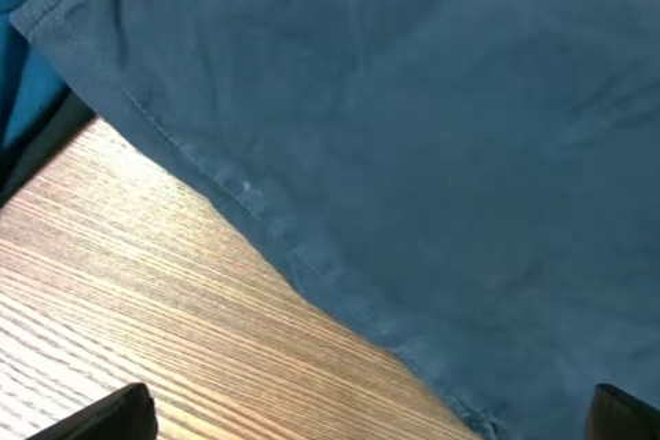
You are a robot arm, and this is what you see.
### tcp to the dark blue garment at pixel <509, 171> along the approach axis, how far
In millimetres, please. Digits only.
171

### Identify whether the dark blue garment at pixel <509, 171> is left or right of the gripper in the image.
right

